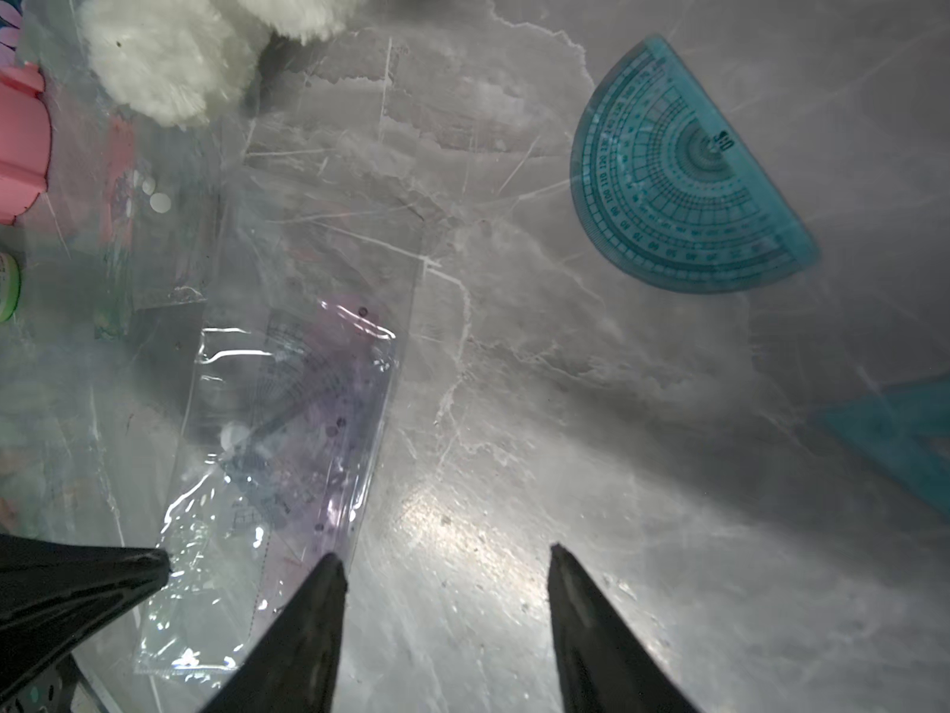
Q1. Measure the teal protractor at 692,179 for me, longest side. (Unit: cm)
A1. 9.2cm

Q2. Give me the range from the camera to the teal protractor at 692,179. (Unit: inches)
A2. 5.8in

